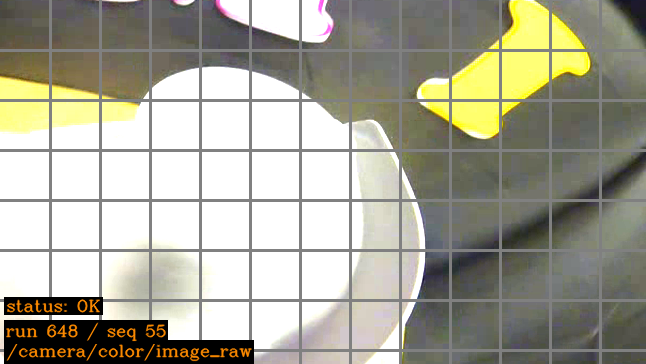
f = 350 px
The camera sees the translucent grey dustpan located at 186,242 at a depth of 5.8 in.
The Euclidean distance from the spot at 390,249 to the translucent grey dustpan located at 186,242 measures 3.8 in.
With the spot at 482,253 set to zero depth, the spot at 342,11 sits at -14.6 in.
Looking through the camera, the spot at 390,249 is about 6.0 in away.
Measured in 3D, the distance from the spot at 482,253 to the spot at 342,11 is 26.1 in.
